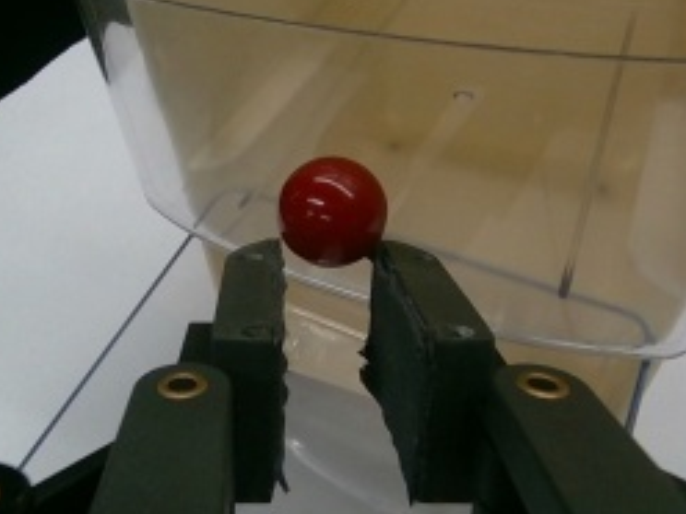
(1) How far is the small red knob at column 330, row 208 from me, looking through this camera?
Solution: 10.6cm
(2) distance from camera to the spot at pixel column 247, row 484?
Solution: 7.9cm
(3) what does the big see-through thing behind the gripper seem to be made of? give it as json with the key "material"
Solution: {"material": "plastic"}
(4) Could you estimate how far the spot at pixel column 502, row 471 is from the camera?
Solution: 7.6cm
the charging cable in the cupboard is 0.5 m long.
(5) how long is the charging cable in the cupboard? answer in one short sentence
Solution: the charging cable is 0.5 m long.
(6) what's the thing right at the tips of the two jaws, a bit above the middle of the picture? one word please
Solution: ball
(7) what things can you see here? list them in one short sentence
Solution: there's a shiny red ball, a dark two-jawed gripper and a clear plastic container.
